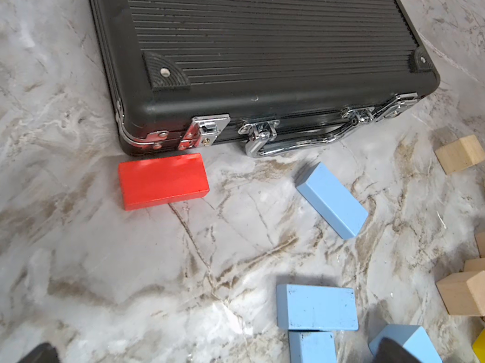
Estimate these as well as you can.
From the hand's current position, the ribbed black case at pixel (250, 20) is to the right.
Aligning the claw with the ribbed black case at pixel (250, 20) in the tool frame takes 26 millimeters to the right and 81 millimeters up.
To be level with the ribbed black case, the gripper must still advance 195 millimeters.
